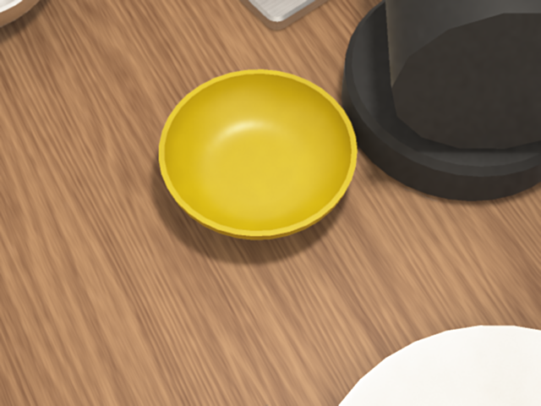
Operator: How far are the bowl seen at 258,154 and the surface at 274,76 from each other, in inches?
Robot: 1.8 in
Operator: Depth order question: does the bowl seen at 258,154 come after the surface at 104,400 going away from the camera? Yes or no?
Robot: yes
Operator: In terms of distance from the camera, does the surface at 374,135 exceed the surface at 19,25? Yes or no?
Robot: no
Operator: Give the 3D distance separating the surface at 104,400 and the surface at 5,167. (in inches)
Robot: 6.2 in
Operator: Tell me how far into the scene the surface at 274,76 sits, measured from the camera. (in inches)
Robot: 20.1 in
